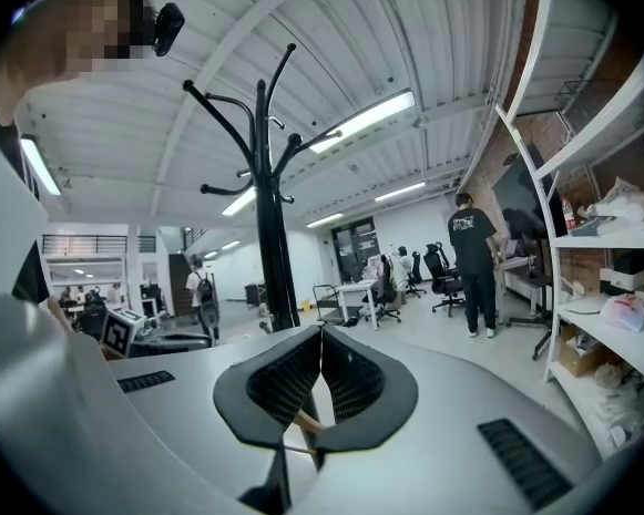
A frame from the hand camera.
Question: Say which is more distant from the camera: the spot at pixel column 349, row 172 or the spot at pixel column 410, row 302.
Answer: I think the spot at pixel column 410, row 302.

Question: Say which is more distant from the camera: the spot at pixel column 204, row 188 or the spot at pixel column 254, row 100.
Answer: I think the spot at pixel column 254, row 100.

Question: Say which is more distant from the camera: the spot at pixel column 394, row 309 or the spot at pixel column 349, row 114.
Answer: I think the spot at pixel column 394, row 309.

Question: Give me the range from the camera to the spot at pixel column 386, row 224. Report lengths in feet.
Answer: It's roughly 16.0 feet from the lens.

